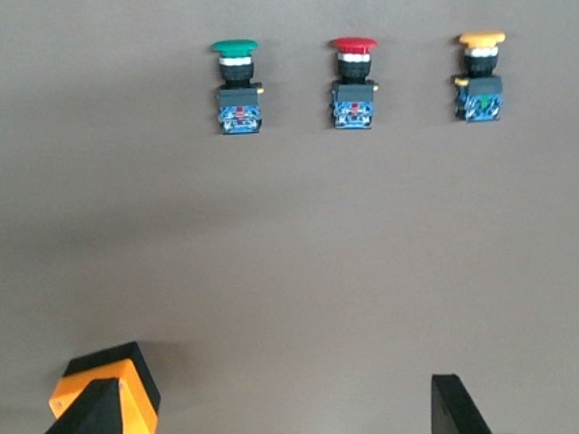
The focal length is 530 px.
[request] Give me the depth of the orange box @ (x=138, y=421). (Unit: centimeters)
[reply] 50.4 centimetres
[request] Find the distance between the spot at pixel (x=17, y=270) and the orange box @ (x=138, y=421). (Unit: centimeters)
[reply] 18.2 centimetres
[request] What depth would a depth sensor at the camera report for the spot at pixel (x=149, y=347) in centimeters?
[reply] 54.8 centimetres
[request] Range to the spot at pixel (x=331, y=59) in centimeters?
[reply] 46.4 centimetres
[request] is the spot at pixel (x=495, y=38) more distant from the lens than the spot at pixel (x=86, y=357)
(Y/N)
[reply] N
